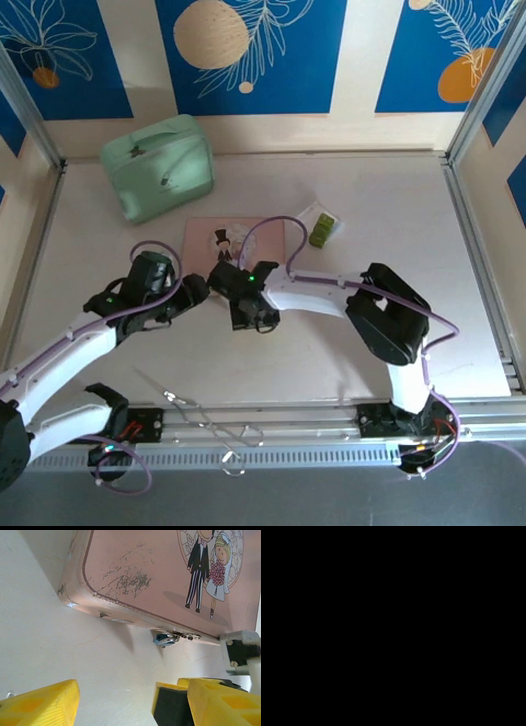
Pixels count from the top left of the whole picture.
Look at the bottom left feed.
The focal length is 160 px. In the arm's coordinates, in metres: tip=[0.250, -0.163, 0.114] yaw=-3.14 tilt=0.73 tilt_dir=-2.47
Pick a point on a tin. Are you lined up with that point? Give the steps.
Tin: at (163, 579)
Where the gripper would land if lowered straight down: (80, 658)
Error right in the image ≈ 0.038 m
Error up in the image ≈ 0.071 m
Image right, in the arm's axes = (cos(yaw), sin(yaw)) = (cos(-3.14), sin(-3.14)) = (-1.000, -0.002)
Image up, in the arm's axes = (-sin(yaw), cos(yaw)) = (0.002, -1.000)
Move = error right × image right + error up × image up = 0.038 × (-1.000, -0.002) + 0.071 × (0.002, -1.000) = (-0.038, -0.071) m
Goal = tip + move = (0.250, -0.163) + (-0.038, -0.071) = (0.212, -0.234) m
Length of the move = √((-0.038)² + (-0.071)²) = 0.081 m
Lined up (within 0.02 m)? 0.081 ≥ 0.02, so no
